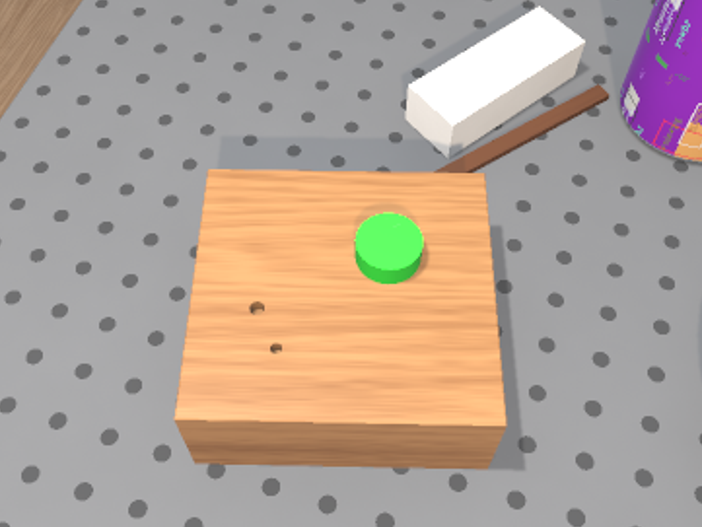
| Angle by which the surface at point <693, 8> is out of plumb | 0° |
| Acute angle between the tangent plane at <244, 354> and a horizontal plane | 0° |
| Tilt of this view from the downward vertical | 32° |
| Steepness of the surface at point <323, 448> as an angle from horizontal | 90° |
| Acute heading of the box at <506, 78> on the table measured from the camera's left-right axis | 38° |
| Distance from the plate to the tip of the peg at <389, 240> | 11 mm |
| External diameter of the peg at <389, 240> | 27 mm |
